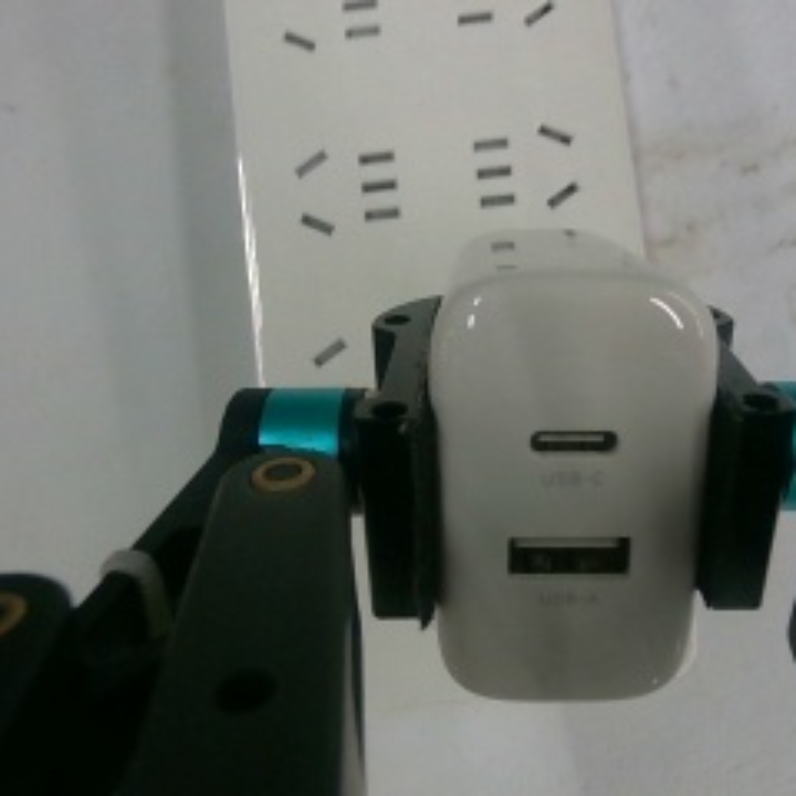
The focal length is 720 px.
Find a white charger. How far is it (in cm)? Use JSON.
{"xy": [572, 482], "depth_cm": 8.7}
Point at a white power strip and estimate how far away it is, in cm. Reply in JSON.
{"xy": [439, 157], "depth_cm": 15.7}
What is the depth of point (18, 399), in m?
0.183
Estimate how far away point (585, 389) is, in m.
0.084
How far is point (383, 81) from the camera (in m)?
0.159
